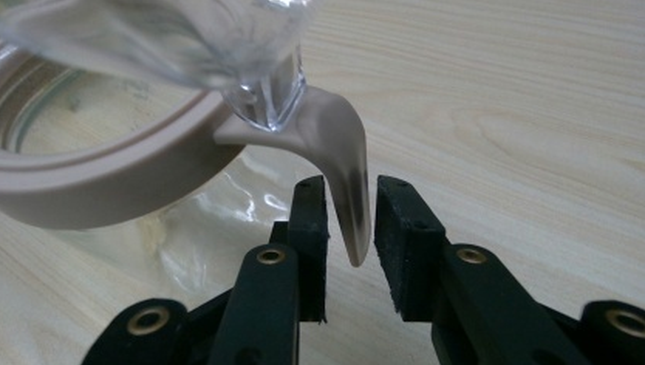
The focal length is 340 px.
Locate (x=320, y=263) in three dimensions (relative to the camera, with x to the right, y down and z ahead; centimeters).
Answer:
(0.0, 1.8, 7.5)

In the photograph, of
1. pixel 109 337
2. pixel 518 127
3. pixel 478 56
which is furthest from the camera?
pixel 478 56

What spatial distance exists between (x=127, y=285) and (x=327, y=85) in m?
0.153

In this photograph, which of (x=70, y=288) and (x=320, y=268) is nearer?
(x=320, y=268)

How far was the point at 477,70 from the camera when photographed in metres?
0.207

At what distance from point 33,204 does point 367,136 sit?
0.485 feet

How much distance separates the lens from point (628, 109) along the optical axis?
0.585 feet

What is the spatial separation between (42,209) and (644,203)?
21.3cm

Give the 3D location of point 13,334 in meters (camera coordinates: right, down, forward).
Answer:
(-0.131, 0.064, 0.141)

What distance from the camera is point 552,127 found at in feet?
0.578

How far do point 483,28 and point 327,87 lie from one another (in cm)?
11.9

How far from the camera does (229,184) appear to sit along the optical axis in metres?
0.173

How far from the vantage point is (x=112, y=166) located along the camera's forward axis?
6.2 centimetres

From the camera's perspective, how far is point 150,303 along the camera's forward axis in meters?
0.060

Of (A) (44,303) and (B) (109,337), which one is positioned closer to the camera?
(B) (109,337)

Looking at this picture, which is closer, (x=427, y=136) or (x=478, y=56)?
(x=427, y=136)

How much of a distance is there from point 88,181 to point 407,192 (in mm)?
73

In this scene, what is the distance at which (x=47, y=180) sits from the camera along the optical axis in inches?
2.42

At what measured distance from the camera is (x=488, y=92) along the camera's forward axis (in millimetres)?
196

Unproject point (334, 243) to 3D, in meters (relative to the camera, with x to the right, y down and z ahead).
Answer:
(0.005, 0.027, 0.150)

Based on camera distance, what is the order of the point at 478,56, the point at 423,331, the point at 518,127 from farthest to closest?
the point at 478,56
the point at 518,127
the point at 423,331

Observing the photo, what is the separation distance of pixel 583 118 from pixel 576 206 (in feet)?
0.192

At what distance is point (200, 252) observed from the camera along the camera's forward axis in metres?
0.154
